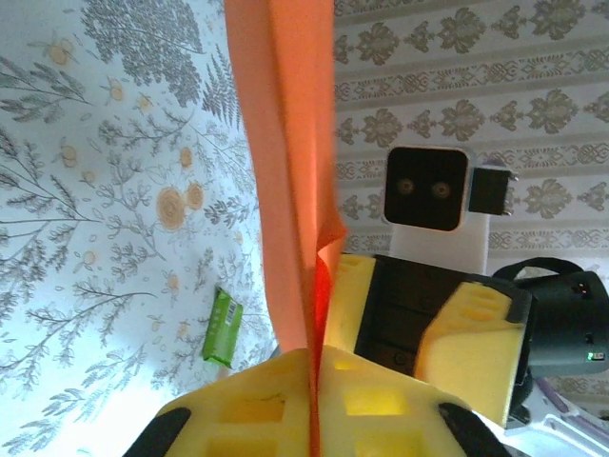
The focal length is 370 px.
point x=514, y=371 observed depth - 4.6 inches.
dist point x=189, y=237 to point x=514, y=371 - 12.1 inches.
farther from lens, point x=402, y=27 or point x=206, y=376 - Point x=402, y=27.
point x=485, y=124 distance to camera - 23.9 inches.
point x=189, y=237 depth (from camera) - 14.2 inches.
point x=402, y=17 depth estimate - 23.9 inches.
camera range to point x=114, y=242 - 10.6 inches.
